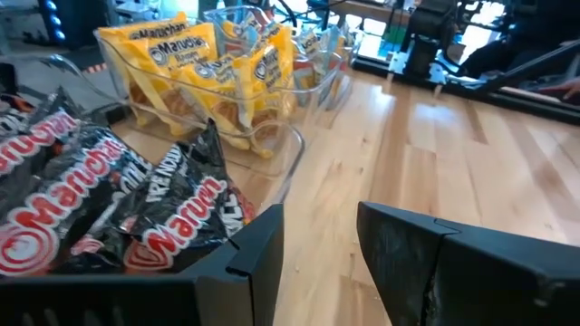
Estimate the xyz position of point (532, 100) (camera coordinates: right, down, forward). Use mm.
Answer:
(538, -148, 651)

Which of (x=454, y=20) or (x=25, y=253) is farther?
(x=454, y=20)

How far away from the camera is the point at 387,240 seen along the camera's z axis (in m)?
0.08

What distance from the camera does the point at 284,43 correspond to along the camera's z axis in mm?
386

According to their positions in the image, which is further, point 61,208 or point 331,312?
point 331,312

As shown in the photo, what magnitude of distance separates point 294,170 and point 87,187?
0.727ft

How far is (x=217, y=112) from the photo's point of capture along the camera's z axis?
34.0 cm

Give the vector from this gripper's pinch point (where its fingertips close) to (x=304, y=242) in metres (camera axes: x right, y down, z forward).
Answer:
(0.001, 0.049, 0.153)

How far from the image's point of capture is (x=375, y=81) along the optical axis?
25.83 inches

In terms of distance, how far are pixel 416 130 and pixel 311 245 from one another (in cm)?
31.5

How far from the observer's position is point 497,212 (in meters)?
0.33

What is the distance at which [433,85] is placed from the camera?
2.147 feet

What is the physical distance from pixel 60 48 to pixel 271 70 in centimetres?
382.3

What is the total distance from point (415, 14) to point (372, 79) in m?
0.16

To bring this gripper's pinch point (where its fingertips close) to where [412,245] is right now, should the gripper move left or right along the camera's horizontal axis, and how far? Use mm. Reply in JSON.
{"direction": "right", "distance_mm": 19}

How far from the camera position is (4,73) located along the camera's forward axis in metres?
0.23

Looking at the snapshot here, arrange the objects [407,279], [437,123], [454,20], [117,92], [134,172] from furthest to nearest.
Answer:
[454,20]
[437,123]
[117,92]
[134,172]
[407,279]

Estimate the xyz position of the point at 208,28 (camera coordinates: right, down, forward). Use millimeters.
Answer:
(-120, -196, 417)

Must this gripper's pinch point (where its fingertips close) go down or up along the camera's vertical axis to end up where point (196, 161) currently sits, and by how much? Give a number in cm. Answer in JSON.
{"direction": "up", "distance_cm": 2.2}

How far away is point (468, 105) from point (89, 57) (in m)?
3.48

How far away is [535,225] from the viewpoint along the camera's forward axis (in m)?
0.32

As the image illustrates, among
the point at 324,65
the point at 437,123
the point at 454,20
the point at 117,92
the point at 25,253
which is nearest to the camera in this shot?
the point at 25,253

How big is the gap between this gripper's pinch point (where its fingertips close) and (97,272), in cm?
9.1

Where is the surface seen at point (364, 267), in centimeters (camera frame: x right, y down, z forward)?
(6.1, 8.7, 24.9)

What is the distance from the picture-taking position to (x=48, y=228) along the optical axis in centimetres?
13.6

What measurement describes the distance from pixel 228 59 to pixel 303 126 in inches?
5.53

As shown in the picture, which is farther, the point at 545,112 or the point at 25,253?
the point at 545,112
